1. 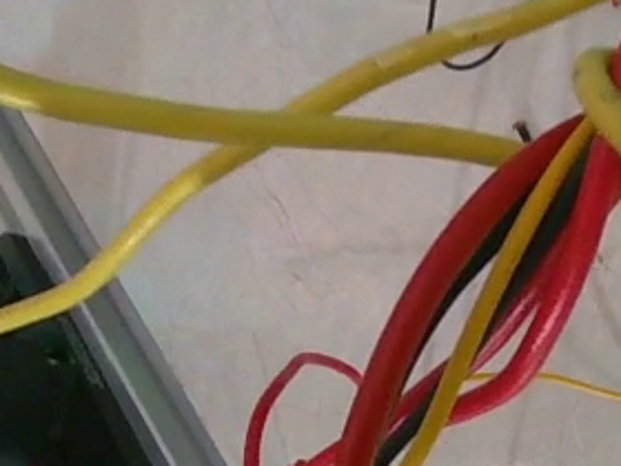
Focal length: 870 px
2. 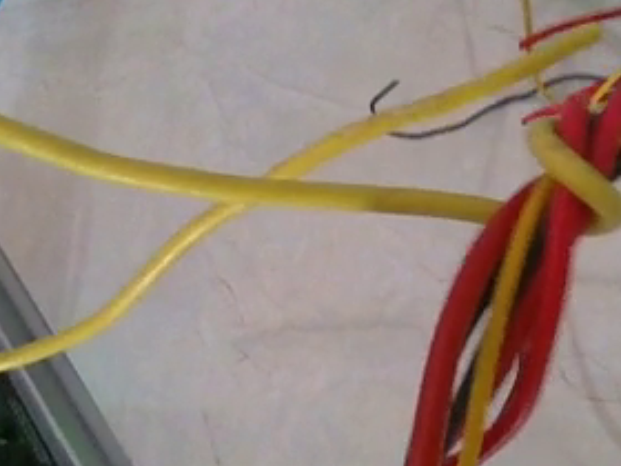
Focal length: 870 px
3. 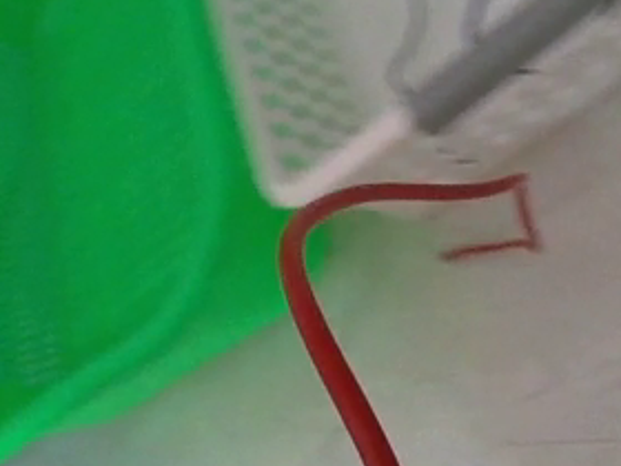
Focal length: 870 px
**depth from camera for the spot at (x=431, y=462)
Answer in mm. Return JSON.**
{"estimate_mm": 346}

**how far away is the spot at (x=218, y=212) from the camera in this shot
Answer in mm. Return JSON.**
{"estimate_mm": 316}

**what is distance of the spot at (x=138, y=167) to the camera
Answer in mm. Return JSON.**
{"estimate_mm": 520}

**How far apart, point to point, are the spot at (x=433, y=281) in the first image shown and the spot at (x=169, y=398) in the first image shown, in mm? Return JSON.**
{"estimate_mm": 291}

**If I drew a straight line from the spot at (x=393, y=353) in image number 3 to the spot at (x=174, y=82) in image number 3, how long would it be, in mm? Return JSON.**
{"estimate_mm": 228}

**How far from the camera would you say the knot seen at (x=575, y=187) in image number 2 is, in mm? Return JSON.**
{"estimate_mm": 89}

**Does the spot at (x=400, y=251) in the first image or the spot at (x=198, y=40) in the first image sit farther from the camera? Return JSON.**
{"estimate": "spot at (x=198, y=40) in the first image"}

